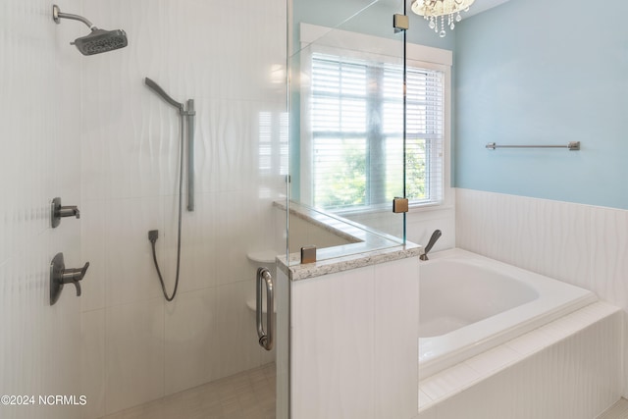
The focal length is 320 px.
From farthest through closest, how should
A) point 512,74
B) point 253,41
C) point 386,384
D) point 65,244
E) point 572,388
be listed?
point 512,74, point 253,41, point 572,388, point 65,244, point 386,384

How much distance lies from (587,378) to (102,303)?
8.29 feet

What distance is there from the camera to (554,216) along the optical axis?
2201 millimetres

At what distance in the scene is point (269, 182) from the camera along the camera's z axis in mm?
2100

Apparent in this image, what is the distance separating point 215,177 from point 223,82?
0.55 m

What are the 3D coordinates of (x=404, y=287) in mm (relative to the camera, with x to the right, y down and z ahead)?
(312, 266, 1115)

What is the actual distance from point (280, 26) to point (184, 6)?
0.57 m

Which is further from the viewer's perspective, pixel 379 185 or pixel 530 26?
pixel 530 26

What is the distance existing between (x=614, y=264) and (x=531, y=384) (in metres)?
1.05

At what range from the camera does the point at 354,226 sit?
4.45 feet

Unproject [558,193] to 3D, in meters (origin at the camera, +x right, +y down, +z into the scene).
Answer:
(1.64, -0.11, 2.18)

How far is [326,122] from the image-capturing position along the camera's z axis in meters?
1.58

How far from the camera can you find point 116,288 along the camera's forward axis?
1.73 m

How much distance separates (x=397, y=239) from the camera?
1.20 meters

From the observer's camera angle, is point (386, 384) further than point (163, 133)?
No

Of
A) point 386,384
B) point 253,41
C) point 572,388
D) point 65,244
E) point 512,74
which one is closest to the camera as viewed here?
point 386,384

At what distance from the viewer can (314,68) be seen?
1755mm

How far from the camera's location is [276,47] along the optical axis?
81.0 inches

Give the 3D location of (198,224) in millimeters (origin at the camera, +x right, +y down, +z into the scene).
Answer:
(-679, 87, 1913)

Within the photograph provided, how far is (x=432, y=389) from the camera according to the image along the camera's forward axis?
4.07 ft

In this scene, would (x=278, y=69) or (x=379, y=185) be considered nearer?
(x=379, y=185)

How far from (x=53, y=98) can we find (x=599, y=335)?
8.99 feet

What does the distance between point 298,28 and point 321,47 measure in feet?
0.61
